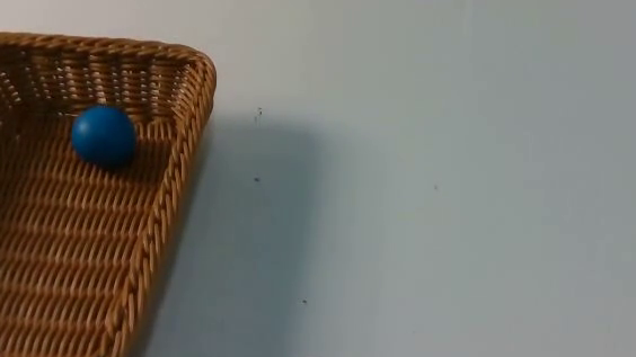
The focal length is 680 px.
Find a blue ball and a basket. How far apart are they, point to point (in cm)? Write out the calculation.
Blue ball: pixel (104, 133), depth ≈ 50.5 cm
Basket: pixel (86, 230), depth ≈ 49.4 cm
Offset in the image plane ≈ 7.1 cm
Depth offset = 50.5 − 49.4 = 1.1 cm
Straight-line distance = √(offset in the image plane² + depth offset²) = √(7.1² + 1.1²) = 7.2 cm
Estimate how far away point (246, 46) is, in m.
0.653
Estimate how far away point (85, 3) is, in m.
0.691
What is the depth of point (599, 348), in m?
0.446
